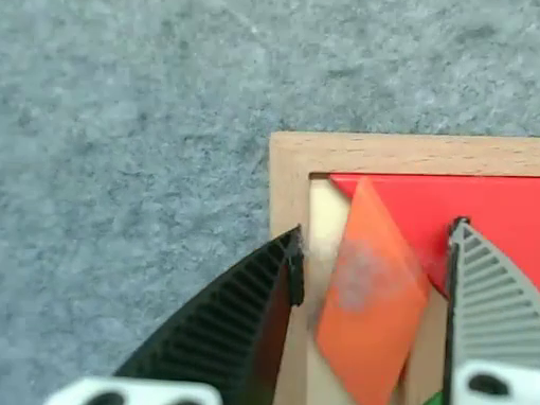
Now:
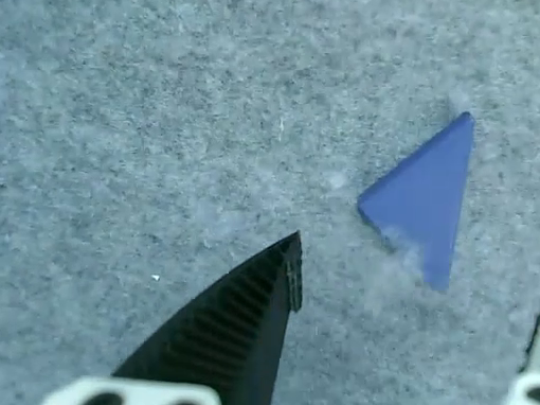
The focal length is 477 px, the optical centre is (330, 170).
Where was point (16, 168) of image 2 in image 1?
out of view
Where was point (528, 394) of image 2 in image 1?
on the gripper
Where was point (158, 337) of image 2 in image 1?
on the gripper
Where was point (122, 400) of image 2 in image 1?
on the gripper
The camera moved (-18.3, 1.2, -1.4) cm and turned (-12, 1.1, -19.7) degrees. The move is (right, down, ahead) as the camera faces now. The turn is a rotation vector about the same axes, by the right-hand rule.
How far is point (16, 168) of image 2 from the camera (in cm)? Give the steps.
Match in image 1: out of view, so can't triangulate
Estimated depth ≈ 16.4 cm
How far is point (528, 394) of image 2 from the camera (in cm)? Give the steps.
Match in image 1: it moves with the camera, so can't triangulate
Estimated depth ≈ 7.3 cm
